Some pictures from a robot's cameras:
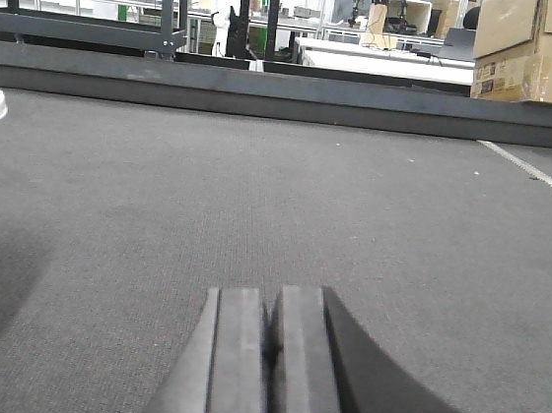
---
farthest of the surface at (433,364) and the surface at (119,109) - The surface at (119,109)
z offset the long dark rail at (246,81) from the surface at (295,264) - 46 centimetres
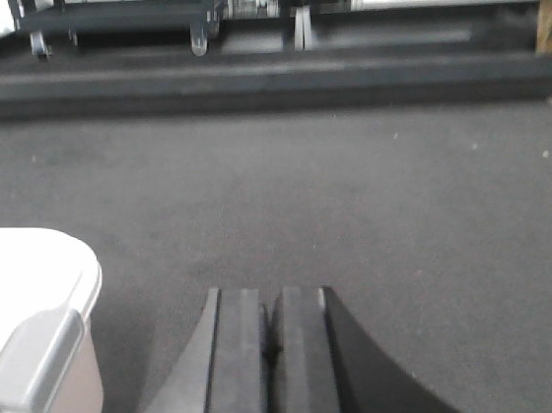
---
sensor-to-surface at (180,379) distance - 8 centimetres
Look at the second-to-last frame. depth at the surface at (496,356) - 36 centimetres
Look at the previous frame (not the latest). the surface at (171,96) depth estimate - 90 centimetres
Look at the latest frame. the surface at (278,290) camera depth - 53 centimetres
